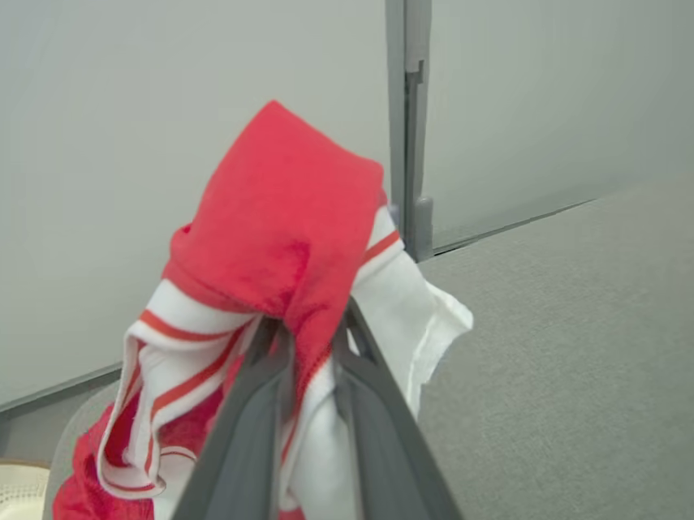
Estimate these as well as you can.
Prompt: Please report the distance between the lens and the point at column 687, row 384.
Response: About 37.2 centimetres.

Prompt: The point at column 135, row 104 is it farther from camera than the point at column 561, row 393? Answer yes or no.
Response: yes

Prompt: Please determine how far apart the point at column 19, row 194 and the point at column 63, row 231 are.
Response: Close to 7.5 centimetres.

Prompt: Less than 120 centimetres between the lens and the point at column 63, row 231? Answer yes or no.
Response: yes

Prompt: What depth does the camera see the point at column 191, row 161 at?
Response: Roughly 58.5 centimetres from the viewpoint.

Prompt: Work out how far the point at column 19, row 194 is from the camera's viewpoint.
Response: Its depth is about 49.5 centimetres.

